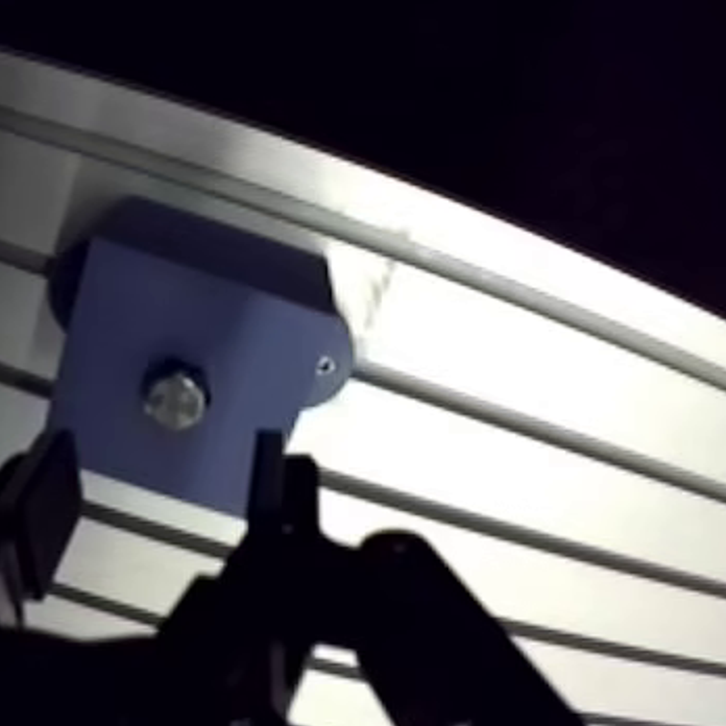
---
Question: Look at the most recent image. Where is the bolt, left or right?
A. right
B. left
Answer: B. left

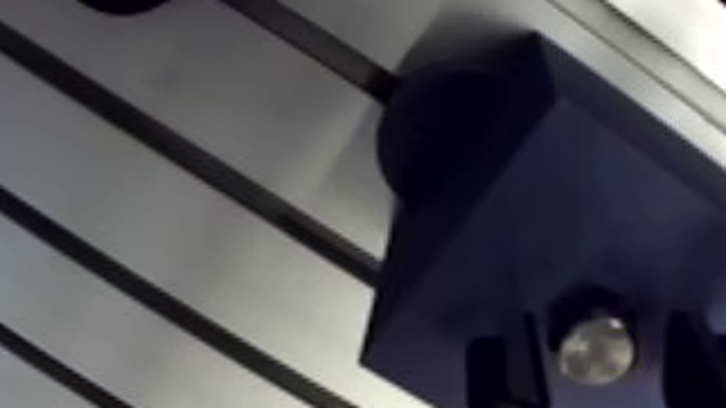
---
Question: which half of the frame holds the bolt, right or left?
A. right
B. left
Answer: A. right

